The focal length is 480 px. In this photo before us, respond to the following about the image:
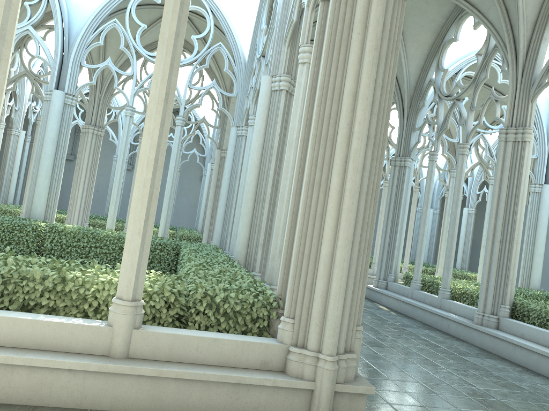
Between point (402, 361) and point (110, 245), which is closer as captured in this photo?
point (402, 361)

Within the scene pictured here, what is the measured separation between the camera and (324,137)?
413cm

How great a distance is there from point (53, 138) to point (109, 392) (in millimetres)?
9290

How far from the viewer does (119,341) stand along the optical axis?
3.72m

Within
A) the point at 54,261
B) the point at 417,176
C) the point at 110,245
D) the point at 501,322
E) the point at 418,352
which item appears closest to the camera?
the point at 54,261

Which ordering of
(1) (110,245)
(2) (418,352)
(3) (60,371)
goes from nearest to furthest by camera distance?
(3) (60,371), (2) (418,352), (1) (110,245)

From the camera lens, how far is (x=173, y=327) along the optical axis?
4292 mm

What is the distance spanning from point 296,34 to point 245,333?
17.9ft

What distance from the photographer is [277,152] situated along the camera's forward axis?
7.77m

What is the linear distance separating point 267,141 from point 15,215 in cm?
1202

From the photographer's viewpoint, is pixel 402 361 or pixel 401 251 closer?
pixel 402 361

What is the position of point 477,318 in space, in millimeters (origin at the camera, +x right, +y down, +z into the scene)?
(3744, 2086, 8749)

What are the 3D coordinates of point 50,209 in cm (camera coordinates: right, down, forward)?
(-544, 10, 1153)

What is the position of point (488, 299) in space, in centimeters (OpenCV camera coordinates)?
(392, 173, 871)

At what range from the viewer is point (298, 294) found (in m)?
4.06

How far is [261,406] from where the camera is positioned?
3.82 meters

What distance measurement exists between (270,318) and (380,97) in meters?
2.27

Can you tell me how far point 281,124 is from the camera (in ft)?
25.6

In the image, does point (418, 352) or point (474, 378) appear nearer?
point (474, 378)

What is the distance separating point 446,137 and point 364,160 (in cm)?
1066

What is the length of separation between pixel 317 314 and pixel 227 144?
529 inches

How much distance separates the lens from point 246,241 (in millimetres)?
7808

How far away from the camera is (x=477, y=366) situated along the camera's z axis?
692 cm
